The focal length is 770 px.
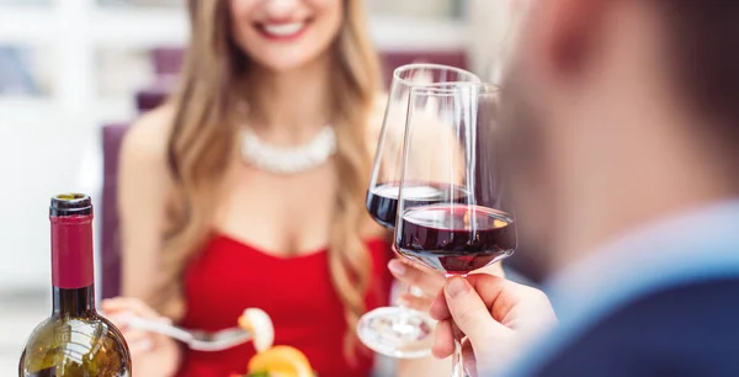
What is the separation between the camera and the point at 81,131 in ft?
13.3

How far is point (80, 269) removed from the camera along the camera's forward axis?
712mm

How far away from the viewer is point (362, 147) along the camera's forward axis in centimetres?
158

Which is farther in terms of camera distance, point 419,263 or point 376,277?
point 376,277

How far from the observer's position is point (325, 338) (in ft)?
4.96

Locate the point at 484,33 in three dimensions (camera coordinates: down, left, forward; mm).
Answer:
(-929, -692, 4641)

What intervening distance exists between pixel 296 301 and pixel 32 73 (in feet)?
10.2

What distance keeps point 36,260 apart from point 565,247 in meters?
3.95

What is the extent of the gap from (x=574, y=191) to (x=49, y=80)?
4204 mm

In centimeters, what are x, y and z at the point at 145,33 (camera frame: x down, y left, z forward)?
(-83, 120, 413)

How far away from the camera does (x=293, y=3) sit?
4.63 ft

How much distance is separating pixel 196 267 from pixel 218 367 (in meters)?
0.20

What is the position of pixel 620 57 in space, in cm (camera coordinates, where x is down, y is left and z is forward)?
(-5, -9, 29)

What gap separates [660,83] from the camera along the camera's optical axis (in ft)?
0.95

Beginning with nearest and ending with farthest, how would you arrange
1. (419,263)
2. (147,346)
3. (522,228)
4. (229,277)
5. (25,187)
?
(522,228) → (419,263) → (147,346) → (229,277) → (25,187)

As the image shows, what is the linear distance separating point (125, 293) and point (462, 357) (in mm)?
964

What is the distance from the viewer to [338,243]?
1.51 metres

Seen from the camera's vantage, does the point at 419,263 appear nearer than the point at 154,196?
Yes

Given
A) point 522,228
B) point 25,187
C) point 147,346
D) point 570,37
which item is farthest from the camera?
point 25,187

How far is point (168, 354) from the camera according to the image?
1343 millimetres

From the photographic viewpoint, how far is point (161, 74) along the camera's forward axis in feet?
13.0

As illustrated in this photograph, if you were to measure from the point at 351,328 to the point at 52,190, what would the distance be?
2.93 metres
